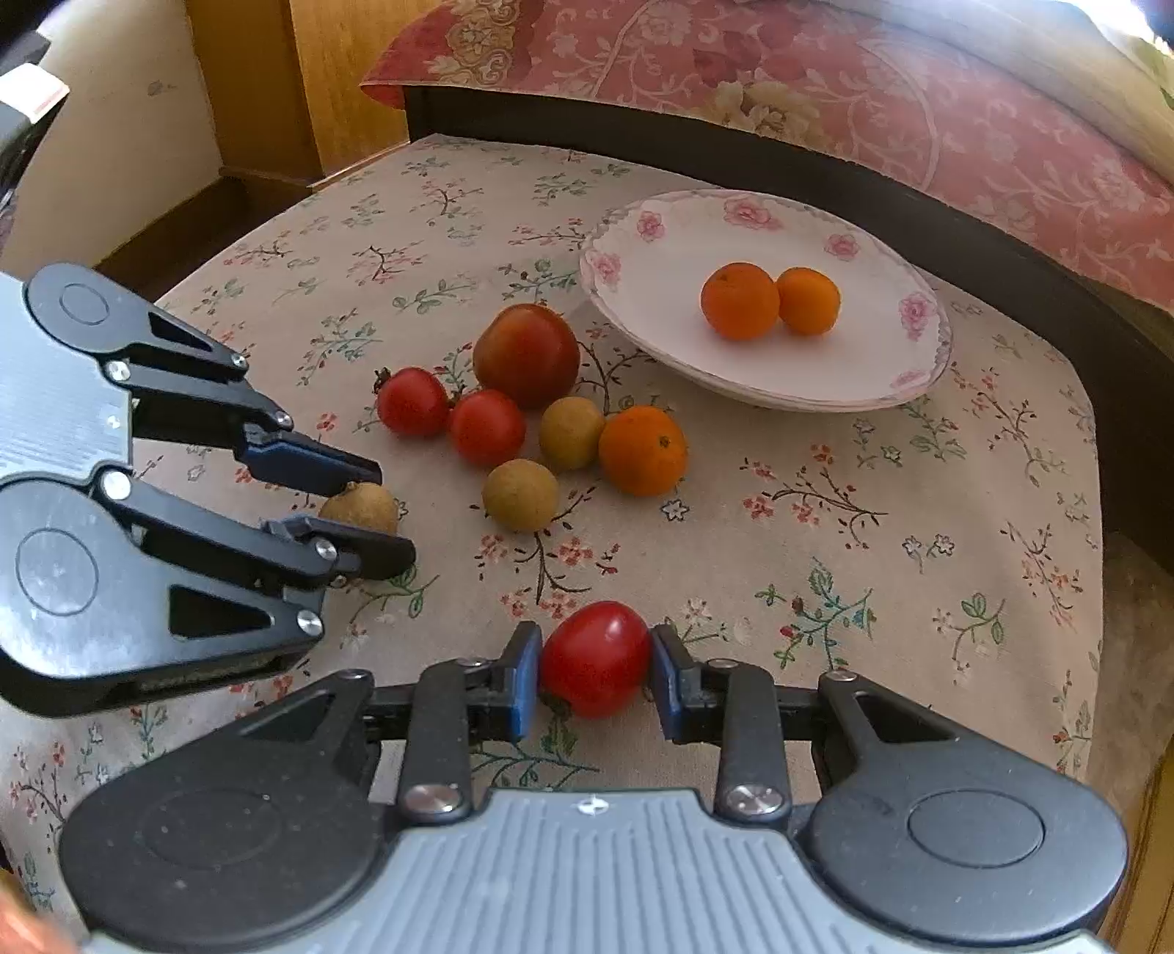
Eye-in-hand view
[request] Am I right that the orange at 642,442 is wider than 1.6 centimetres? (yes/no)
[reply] yes
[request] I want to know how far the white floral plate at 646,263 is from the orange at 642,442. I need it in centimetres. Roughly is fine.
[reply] 13 centimetres
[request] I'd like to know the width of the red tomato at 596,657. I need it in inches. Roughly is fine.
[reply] 1 inch
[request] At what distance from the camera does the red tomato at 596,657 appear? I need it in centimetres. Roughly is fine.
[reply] 13 centimetres
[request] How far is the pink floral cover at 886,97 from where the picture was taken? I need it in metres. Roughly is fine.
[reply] 0.23 metres
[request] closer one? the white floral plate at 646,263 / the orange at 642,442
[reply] the orange
